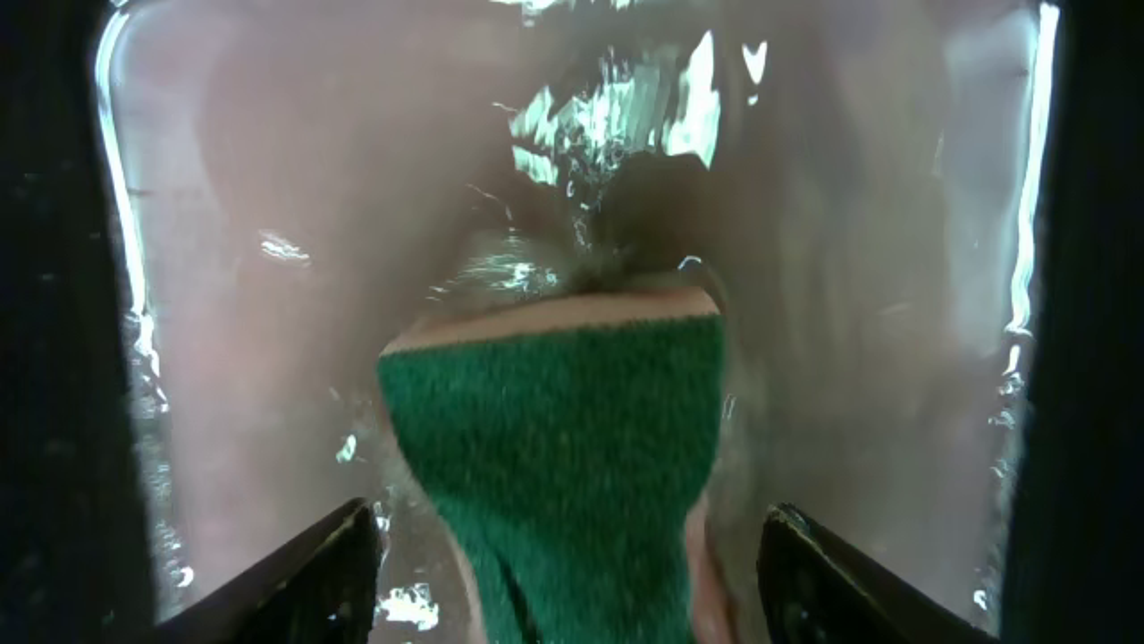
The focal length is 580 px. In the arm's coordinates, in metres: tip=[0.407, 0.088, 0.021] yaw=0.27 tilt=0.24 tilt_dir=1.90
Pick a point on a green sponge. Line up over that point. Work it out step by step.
Green sponge: pixel (558, 423)
Going straight down, the gripper lands at: (565, 533)
Gap right in the image ≈ -0.001 m
Gap up in the image ≈ 0.021 m
Image right, in the arm's axes = (cos(yaw), sin(yaw)) = (cos(0.27), sin(0.27)) = (0.964, 0.267)
Image up, in the arm's axes = (-sin(yaw), cos(yaw)) = (-0.267, 0.964)
Move = gap right × image right + gap up × image up = -0.001 × (0.964, 0.267) + 0.021 × (-0.267, 0.964) = (-0.007, 0.020) m
Target = tip + move = (0.407, 0.088) + (-0.007, 0.020) = (0.400, 0.108) m
Distance to move = √((-0.007)² + 0.020²) = 0.021 m
Lined up before moving (within 0.02 m)? 0.021 ≥ 0.02, so no
